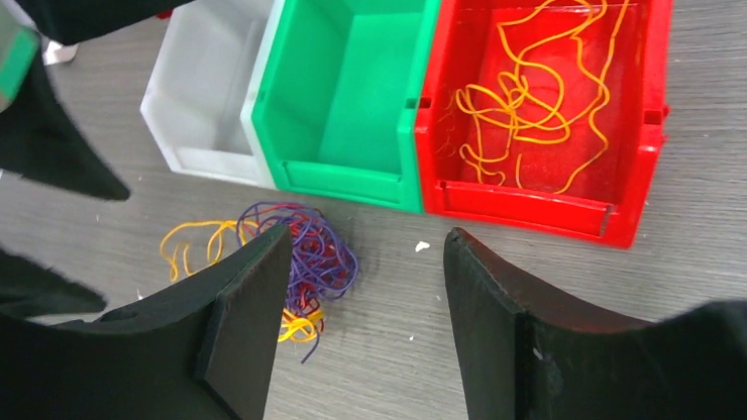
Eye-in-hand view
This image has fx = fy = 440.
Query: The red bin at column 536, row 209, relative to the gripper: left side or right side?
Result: The answer is right.
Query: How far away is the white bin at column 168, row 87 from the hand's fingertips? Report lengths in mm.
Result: About 293 millimetres.
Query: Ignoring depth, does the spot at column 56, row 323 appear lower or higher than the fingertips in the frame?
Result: The spot at column 56, row 323 is lower in the frame.
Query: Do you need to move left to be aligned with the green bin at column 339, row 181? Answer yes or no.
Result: Yes
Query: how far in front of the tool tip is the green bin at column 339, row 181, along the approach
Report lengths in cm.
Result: The green bin at column 339, row 181: 11.5 centimetres.
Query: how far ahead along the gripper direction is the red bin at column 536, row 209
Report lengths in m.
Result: Looks like 0.065 metres.
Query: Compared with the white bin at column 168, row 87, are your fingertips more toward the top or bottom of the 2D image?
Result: The fingertips are closer to the bottom edge than the white bin at column 168, row 87.
